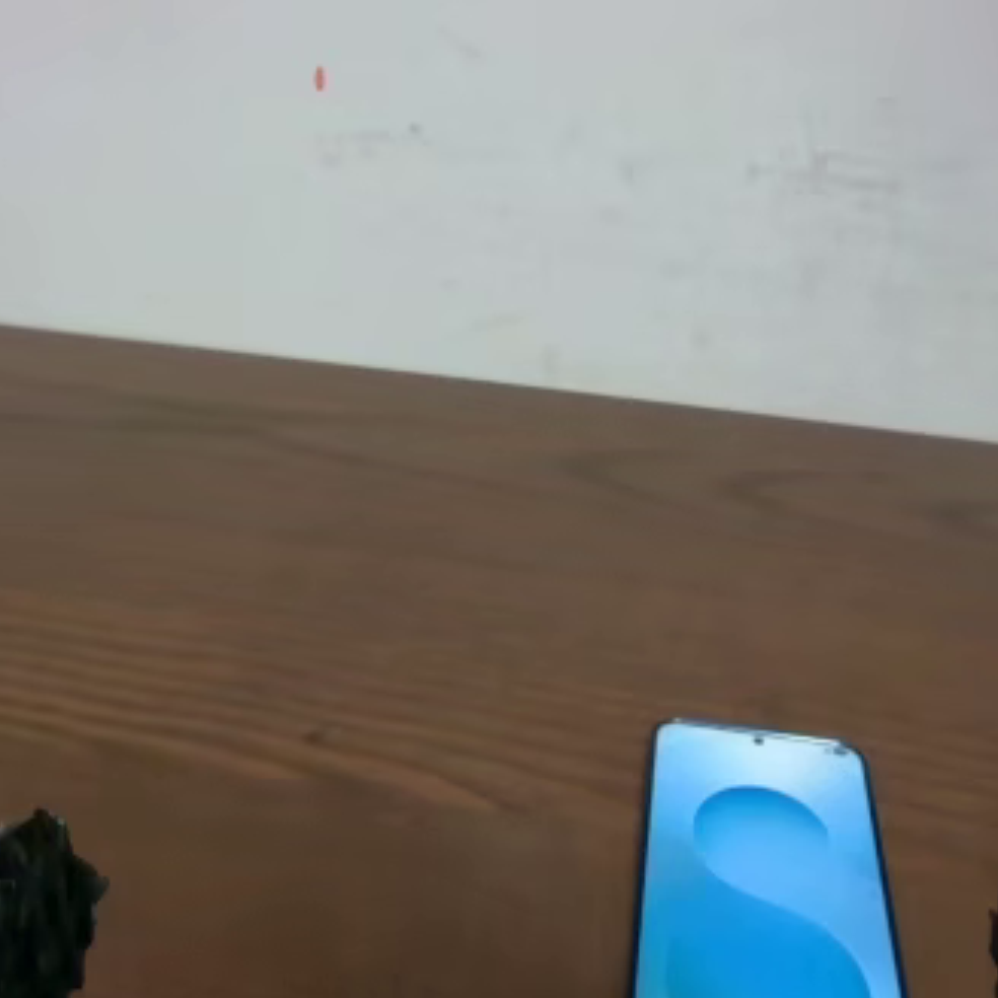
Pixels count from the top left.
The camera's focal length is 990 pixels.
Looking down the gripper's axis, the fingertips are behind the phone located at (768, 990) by 4.5 in.
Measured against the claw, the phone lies right.
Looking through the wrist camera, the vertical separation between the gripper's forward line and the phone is 5.9 in down.
